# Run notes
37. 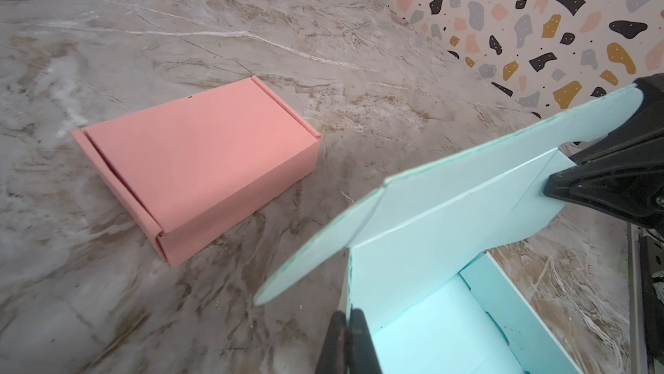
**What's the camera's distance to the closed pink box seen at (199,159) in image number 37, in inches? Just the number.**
8.1

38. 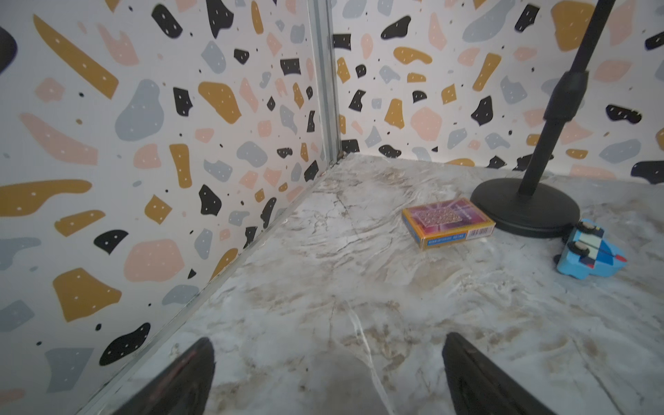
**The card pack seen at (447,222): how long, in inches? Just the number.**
3.8

